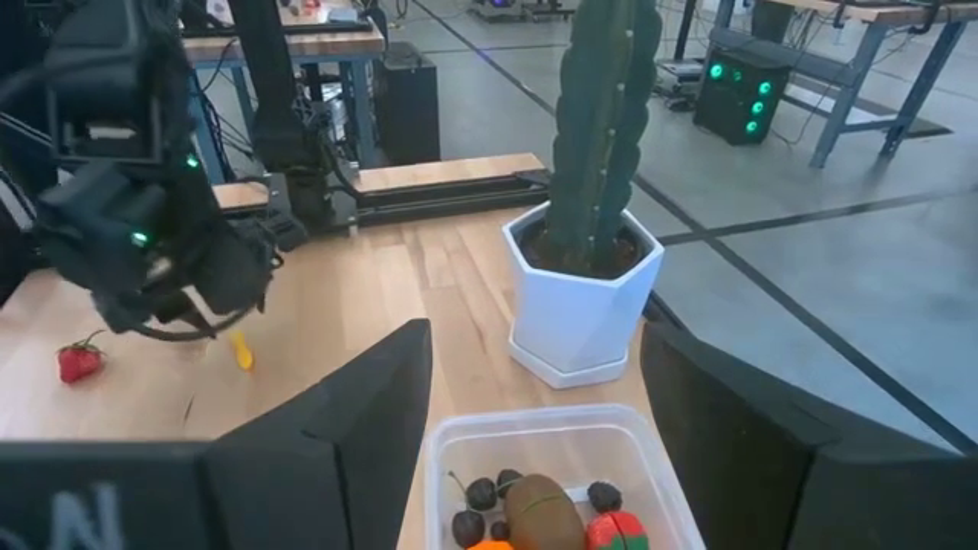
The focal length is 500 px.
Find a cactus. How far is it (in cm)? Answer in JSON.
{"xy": [608, 55], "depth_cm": 33.6}
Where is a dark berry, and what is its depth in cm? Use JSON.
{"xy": [602, 494], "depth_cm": 37.1}
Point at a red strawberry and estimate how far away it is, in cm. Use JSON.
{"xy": [80, 356], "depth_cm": 47.2}
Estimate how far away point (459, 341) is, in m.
0.527
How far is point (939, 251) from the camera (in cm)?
226.3
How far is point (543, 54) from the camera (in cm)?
493.4
